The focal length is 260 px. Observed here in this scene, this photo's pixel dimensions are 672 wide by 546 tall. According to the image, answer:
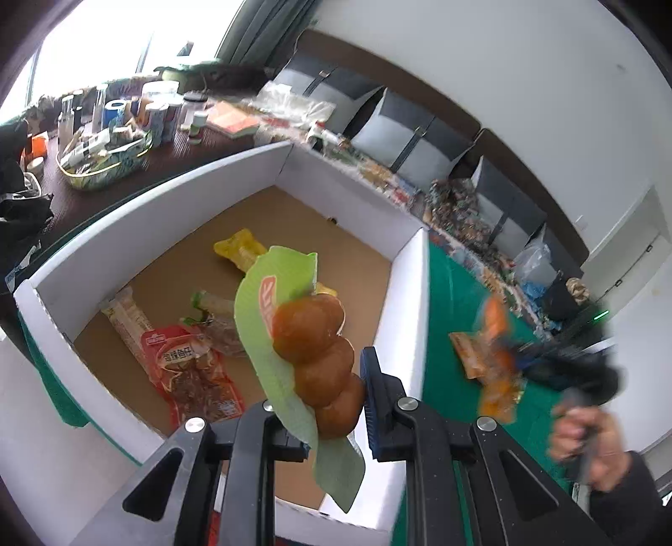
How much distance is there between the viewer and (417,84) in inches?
41.56

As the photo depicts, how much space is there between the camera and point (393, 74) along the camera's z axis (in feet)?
3.445

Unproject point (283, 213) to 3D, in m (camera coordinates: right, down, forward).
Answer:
(-0.094, -0.130, 0.428)

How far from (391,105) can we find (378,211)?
106.2 centimetres

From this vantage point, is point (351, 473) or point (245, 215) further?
point (245, 215)

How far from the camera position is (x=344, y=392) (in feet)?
0.281

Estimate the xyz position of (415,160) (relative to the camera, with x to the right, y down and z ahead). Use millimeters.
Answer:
(384, -640, 1146)

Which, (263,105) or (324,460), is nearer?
(324,460)

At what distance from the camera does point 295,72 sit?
101.7 cm

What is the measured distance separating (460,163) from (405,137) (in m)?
0.359

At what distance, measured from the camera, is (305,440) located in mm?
69

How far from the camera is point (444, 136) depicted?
3.607ft

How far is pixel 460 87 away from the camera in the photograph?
1.024m

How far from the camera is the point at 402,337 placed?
0.890 feet

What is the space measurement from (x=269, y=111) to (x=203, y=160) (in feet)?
2.006

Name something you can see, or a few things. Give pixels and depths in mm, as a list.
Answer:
- white-walled box (412, 294): 317 mm

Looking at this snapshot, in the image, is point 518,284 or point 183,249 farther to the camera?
point 518,284

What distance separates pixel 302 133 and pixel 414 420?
1.139 m
